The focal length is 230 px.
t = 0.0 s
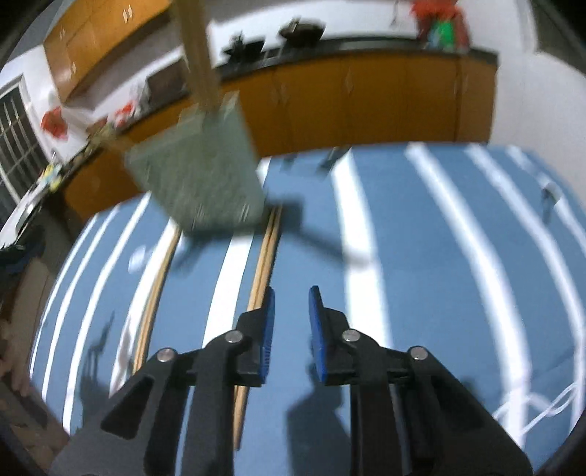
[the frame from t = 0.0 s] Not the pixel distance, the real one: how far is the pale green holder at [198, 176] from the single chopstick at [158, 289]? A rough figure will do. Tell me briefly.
They're about 0.14 metres apart.

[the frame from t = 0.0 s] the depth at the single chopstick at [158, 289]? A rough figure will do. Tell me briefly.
0.23 metres, roughly.

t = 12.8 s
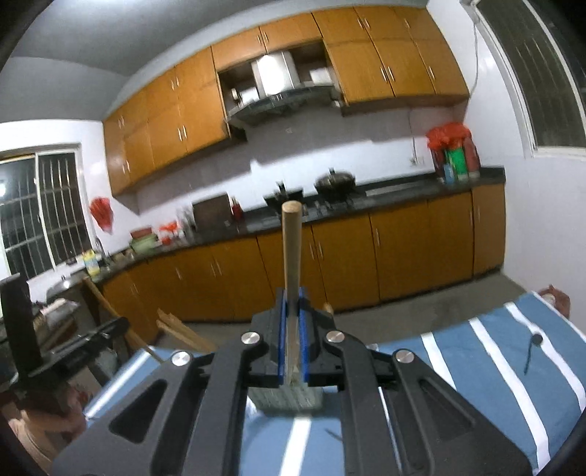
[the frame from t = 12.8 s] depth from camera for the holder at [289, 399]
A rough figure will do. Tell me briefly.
Approximately 0.30 metres.

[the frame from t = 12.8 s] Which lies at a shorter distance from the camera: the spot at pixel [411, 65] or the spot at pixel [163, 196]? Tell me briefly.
The nearer one is the spot at pixel [411, 65].

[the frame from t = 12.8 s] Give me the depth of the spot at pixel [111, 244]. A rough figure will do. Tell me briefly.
That's 1.84 metres.

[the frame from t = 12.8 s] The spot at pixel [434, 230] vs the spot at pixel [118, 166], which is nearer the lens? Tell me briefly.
The spot at pixel [434, 230] is nearer the lens.

